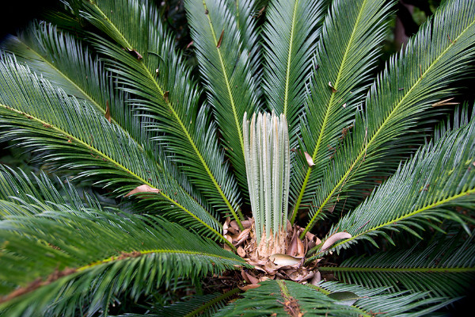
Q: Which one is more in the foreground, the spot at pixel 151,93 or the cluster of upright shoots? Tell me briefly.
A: It's the cluster of upright shoots.
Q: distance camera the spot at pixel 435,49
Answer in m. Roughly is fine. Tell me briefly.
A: Its depth is about 1.3 metres.
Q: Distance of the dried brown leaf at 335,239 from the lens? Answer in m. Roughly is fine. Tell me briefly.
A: The dried brown leaf at 335,239 sits about 1.2 metres away.
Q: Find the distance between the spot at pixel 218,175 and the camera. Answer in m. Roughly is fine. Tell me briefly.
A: Around 1.4 metres.
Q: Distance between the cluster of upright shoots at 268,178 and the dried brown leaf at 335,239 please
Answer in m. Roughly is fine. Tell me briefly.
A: They're about 0.3 metres apart.
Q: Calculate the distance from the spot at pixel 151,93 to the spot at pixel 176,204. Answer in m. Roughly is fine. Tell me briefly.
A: It comes to 0.4 metres.
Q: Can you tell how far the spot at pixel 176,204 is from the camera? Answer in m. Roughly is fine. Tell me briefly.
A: Its depth is about 1.3 metres.
